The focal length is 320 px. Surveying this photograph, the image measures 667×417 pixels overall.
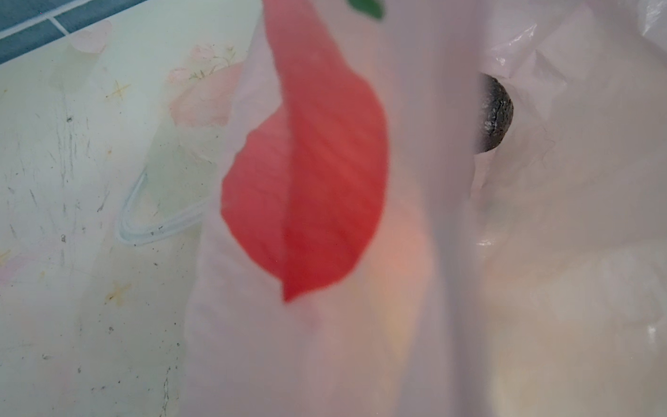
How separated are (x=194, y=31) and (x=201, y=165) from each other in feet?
0.551

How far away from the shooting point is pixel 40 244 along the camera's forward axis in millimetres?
314

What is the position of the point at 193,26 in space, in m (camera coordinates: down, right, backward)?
(-0.198, -0.164, -0.388)

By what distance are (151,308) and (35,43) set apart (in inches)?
15.06

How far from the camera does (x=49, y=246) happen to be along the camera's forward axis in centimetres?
31.2

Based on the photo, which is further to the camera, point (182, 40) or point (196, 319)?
point (182, 40)

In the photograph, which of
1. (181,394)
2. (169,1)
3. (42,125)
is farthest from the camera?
(169,1)

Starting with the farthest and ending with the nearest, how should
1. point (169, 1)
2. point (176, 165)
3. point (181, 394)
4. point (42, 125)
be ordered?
point (169, 1), point (42, 125), point (176, 165), point (181, 394)

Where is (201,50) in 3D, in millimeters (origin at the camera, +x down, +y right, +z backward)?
(-167, -150, -374)

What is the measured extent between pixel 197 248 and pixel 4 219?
209mm

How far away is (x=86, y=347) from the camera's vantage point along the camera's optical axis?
27.5cm

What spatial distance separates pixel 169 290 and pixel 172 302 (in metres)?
0.011

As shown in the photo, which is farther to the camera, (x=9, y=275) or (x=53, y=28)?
(x=53, y=28)

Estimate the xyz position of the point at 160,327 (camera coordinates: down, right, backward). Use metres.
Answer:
(0.094, -0.147, -0.274)

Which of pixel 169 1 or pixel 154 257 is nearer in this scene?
pixel 154 257

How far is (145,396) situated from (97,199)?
18.3 centimetres

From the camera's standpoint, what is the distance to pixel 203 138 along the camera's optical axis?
1.093 ft

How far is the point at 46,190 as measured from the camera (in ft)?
1.096

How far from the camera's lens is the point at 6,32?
1.328 feet

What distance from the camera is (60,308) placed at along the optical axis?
290 mm

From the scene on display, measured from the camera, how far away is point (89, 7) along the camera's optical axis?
0.422 meters

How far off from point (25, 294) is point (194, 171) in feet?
0.590

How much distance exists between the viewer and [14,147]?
35.8 cm
